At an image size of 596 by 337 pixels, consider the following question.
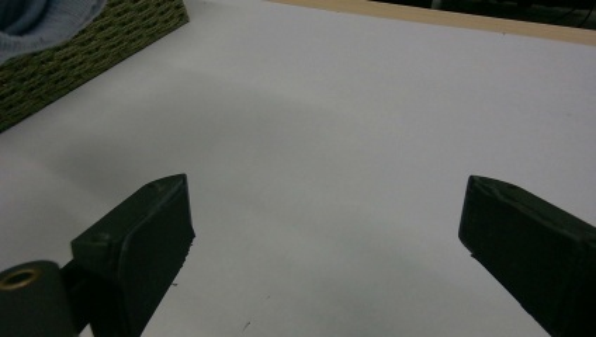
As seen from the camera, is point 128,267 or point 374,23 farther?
point 374,23

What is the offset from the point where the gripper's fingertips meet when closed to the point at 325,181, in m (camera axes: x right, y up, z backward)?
(0.012, -0.004, -0.112)

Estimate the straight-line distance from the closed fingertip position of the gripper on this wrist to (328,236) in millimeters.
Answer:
92

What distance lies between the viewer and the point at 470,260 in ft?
0.583

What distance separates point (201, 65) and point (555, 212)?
1.141 feet

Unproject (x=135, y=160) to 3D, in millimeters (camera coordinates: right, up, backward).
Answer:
(-136, 6, -255)

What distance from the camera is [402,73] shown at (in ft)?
0.992

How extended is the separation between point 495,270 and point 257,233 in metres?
0.144

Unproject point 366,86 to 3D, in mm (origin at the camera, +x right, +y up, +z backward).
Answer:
(66, 79, -294)

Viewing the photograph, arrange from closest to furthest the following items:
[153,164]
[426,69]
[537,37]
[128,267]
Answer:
[128,267], [153,164], [426,69], [537,37]

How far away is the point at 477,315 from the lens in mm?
159

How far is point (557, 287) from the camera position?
66mm

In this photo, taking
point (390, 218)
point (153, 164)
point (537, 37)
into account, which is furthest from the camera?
point (537, 37)

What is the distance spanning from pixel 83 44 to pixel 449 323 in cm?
41.4

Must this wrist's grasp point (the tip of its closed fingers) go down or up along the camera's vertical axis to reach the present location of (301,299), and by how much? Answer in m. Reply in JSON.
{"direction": "down", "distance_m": 0.068}

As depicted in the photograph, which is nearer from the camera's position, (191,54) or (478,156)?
(478,156)

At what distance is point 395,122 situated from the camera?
0.258m

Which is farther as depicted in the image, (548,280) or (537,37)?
(537,37)

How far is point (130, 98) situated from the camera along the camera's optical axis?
316 millimetres

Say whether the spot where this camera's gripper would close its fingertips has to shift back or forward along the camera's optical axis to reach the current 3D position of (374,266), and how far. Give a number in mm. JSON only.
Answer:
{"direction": "forward", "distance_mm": 68}

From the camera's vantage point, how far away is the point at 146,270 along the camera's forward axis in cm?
6.6

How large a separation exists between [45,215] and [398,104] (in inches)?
11.70

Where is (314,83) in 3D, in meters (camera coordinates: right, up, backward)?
(0.017, 0.084, -0.305)

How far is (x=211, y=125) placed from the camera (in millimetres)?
276

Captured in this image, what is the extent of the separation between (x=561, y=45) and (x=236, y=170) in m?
0.349

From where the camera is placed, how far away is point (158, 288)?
71 millimetres

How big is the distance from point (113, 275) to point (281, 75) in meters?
0.287
